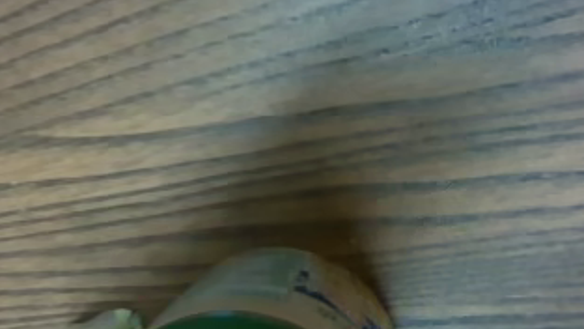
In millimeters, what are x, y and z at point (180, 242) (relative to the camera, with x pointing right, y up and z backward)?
(-34, -23, -180)

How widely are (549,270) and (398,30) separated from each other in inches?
2.95

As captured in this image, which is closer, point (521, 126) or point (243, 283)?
point (243, 283)

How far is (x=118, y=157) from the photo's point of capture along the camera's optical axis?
18.0 centimetres

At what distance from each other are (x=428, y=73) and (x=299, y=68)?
0.034 metres

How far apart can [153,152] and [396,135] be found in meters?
0.070

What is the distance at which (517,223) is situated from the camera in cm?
16.7

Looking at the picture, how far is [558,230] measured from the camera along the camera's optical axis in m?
0.166

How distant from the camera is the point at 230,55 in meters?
0.173

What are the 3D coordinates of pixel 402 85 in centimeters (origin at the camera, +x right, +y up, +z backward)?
(2.9, 2.1, -16.8)

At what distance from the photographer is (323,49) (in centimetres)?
16.9

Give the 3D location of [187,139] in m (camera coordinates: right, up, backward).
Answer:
(-0.031, 0.007, -0.177)

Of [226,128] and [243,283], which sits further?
[226,128]

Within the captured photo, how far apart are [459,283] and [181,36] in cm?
10.4

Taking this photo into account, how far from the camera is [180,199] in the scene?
0.179 meters

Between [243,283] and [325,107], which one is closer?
[243,283]

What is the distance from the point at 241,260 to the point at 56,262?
6.7 centimetres

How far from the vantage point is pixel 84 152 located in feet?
0.596

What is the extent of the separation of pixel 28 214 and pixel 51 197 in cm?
1.0

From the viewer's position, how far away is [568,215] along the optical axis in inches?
6.51

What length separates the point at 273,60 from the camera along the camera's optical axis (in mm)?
171
